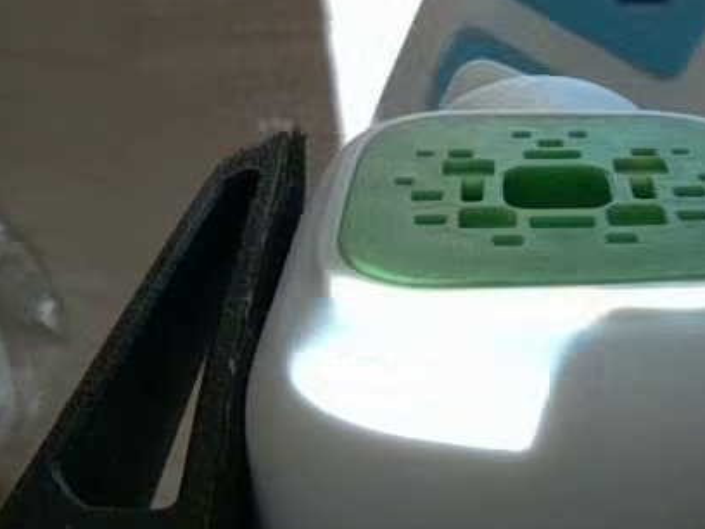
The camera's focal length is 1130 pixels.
The spot at pixel [448, 522] appears at a camera distance of 2.8 in.
A string stretched from the spot at pixel [31, 19] to the spot at pixel [546, 401] would measure 8.2 in.
The spot at pixel [216, 70] and the spot at pixel [368, 210] differ in depth, and the closer of them is the spot at pixel [368, 210].
The camera sees the spot at pixel [31, 19] at a depth of 10.0 in.
Relative to the camera, the spot at pixel [242, 68] sits at a depth of 9.3 in.
distance from the spot at pixel [577, 502] to the spot at pixel [448, 522] is roughly 0.3 in
The spot at pixel [546, 401] sits 2.8 in from the camera.
The distance from the camera to the spot at pixel [577, 502] is 2.8 in.
